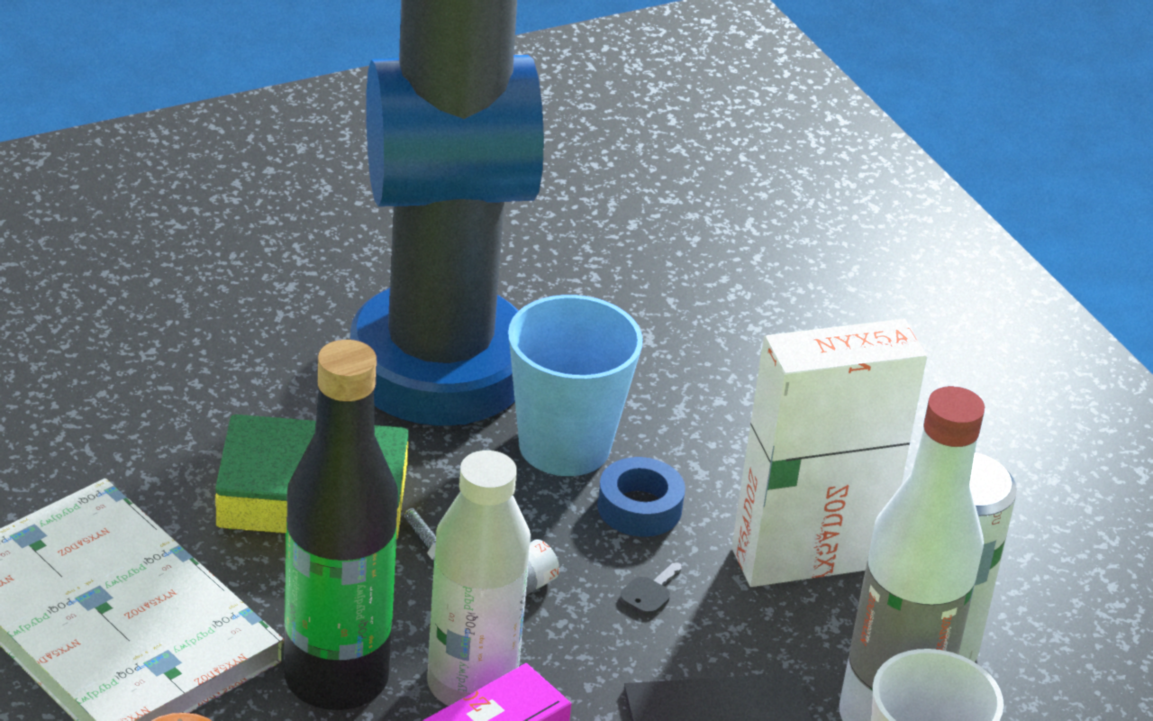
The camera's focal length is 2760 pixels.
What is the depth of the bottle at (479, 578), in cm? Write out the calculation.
Actual size ≈ 5.1 cm
Edge pixels: (433, 575), (526, 582)
Size in pixels = sqrt((526 - 433)^2 + (582 - 575)^2) = 93 px
Distance from the camera = focal length * actual size / size in pixels = 2760 * 5.1 / 93 = 151.4 cm
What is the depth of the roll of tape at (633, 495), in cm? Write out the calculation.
Actual size ≈ 5.1 cm
Edge pixels: (599, 491), (682, 502)
Size in pixels = sqrt((682 - 599)^2 + (502 - 491)^2) = 84 px
Distance from the camera = focal length * actual size / size in pixels = 2760 * 5.1 / 84 = 167.6 cm
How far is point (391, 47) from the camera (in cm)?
366.4
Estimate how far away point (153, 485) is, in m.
1.691
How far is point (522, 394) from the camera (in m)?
1.697
